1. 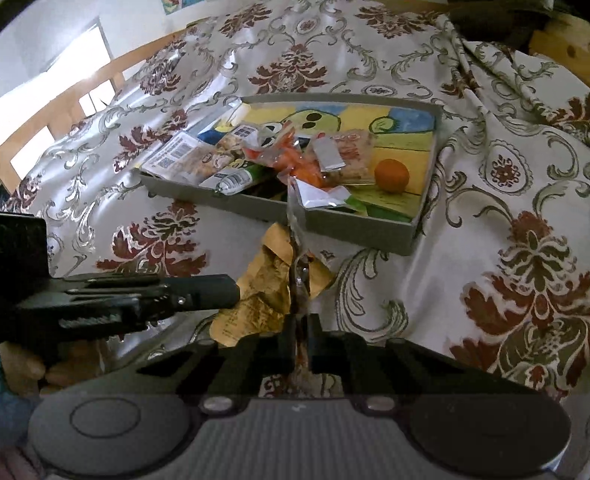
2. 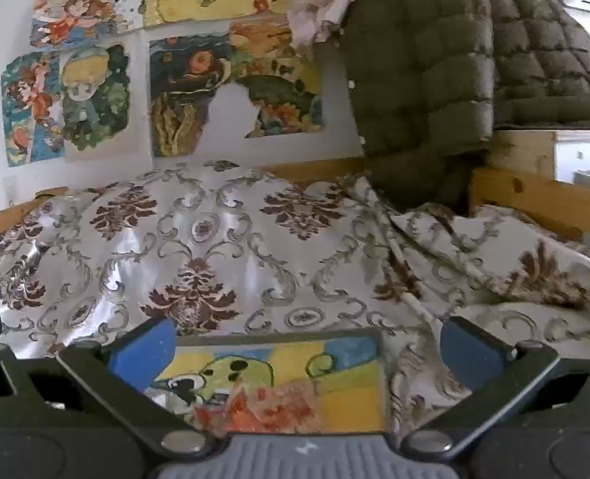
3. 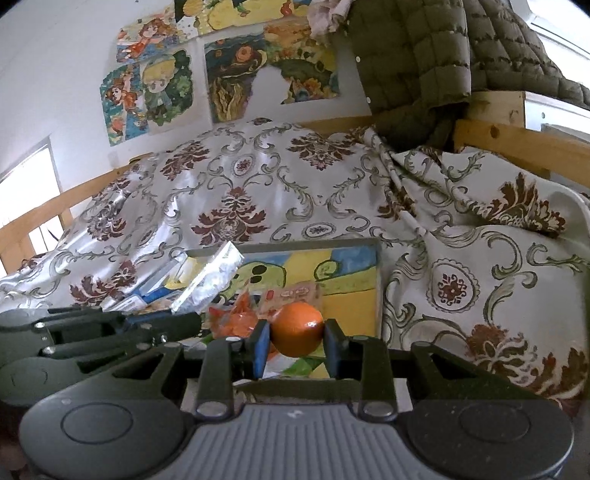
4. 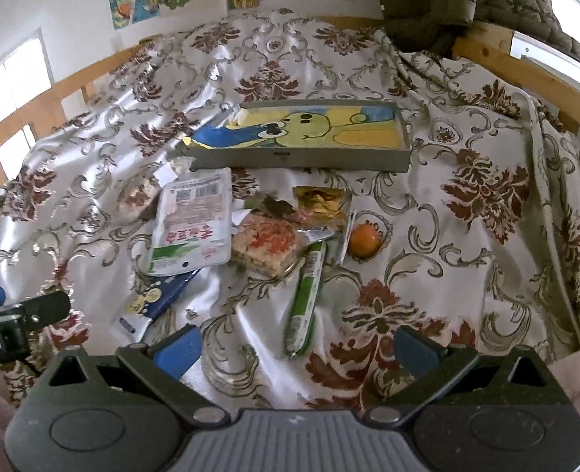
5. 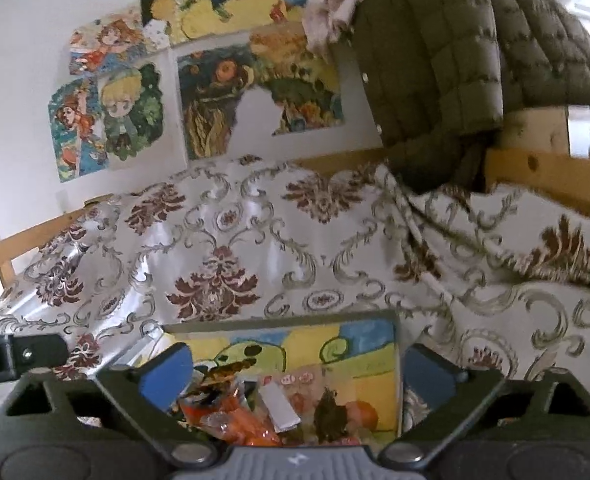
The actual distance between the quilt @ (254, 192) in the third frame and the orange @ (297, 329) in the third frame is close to 21 in.
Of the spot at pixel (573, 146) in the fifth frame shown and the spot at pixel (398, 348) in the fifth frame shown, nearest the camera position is the spot at pixel (398, 348) in the fifth frame shown.
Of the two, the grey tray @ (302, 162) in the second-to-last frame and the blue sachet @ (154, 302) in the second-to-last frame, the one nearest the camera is the blue sachet.
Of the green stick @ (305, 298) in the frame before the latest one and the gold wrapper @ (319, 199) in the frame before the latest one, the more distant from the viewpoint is the gold wrapper.
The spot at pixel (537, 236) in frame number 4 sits 12 in from the camera.
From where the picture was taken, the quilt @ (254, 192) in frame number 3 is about 25 in away.
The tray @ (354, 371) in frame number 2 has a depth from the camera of 19 in.
